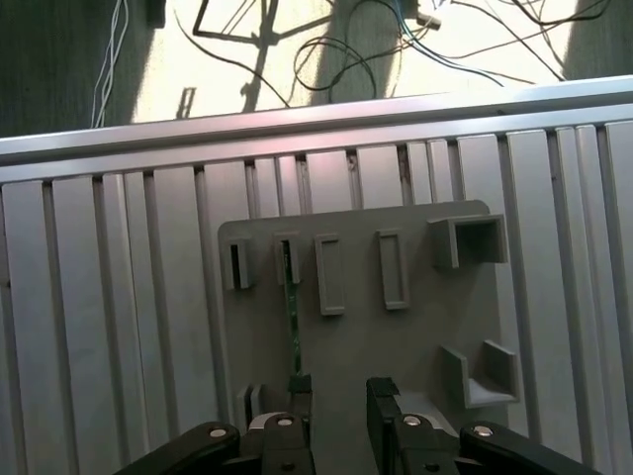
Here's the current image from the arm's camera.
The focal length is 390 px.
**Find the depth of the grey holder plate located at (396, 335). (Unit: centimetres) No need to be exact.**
29 cm.

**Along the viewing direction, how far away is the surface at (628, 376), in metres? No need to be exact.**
0.30 m.

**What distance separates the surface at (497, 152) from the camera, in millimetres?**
305 mm.

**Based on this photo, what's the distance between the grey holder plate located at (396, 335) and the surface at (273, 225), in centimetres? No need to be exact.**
12 cm.

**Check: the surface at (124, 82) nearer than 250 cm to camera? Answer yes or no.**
Yes.

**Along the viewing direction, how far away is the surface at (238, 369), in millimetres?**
294 mm.

